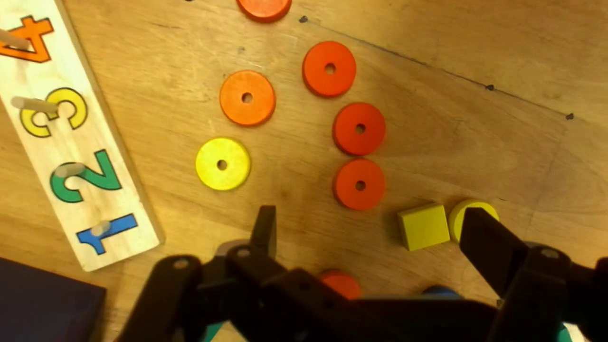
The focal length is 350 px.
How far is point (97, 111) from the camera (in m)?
0.22
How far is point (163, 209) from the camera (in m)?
0.24
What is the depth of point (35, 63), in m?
0.22
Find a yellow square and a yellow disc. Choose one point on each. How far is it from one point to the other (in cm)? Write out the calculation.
Yellow square: pixel (423, 221), depth ≈ 24.7 cm
Yellow disc: pixel (222, 157), depth ≈ 23.4 cm
Difference across the image ≈ 14.6 cm
Depth difference = 24.7 − 23.4 = 1.3 cm
Straight-line distance = √(difference across the image² + depth difference²) = √(14.6² + 1.3²) = 14.7 cm
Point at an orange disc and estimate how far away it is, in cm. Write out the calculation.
Position in the image: (330, 65)
Opposite edges: (329, 41), (329, 96)
Size in the image = 96 − 41 = 55 px
Actual size ≈ 3.6 cm
Depth = focal length × actual size ÷ size in the image = 350 × 3.6 ÷ 55 = 22.9 cm
